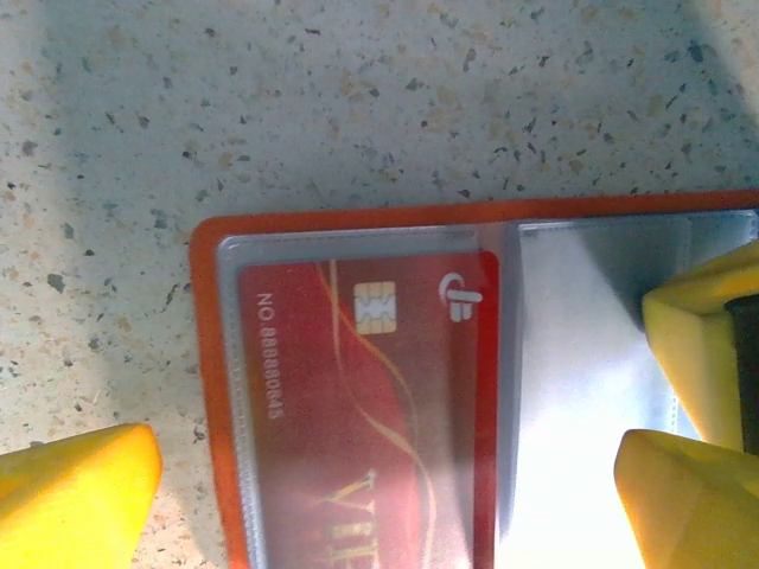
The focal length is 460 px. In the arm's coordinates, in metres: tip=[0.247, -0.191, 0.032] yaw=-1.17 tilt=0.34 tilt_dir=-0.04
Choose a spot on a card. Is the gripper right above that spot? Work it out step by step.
Card: pixel (372, 352)
Where the gripper would land: (374, 413)
Offset right in the image ≈ 0.000 m
Offset up in the image ≈ 0.015 m
Image right, in the arm's axes = (cos(yaw), sin(yaw)) = (cos(-1.17), sin(-1.17)) = (0.390, -0.921)
Image up, in the arm's axes = (-sin(yaw), cos(yaw)) = (0.921, 0.390)
Move = offset right × image right + offset up × image up = 0.000 × (0.390, -0.921) + 0.015 × (0.921, 0.390) = (0.014, 0.006) m
Goal = tip + move = (0.247, -0.191) + (0.014, 0.006) = (0.261, -0.185) m
Length of the move = √(0.014² + 0.006²) = 0.015 m
Lined up (within 0.02 m)? 0.015 < 0.02, so yes
